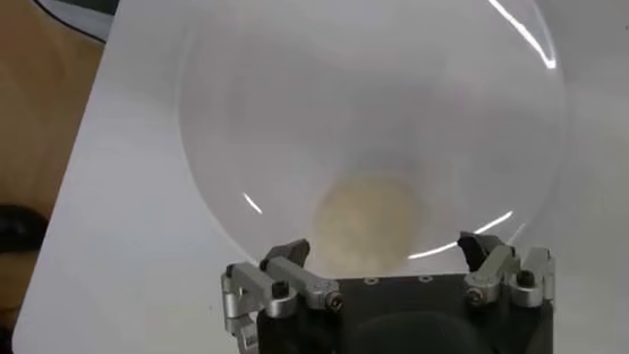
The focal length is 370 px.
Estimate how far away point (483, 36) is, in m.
0.32
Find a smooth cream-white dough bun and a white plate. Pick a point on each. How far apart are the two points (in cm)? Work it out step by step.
Smooth cream-white dough bun: pixel (366, 211), depth ≈ 31.0 cm
White plate: pixel (371, 62), depth ≈ 32.0 cm
Offset in the image plane ≈ 12.6 cm
Depth offset = 32.0 - 31.0 = 1.0 cm
Distance = sqrt(offset in the image plane^2 + depth offset^2) = sqrt(12.6^2 + 1.0^2) = 12.6 cm
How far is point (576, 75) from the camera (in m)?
0.34
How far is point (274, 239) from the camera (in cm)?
30.7
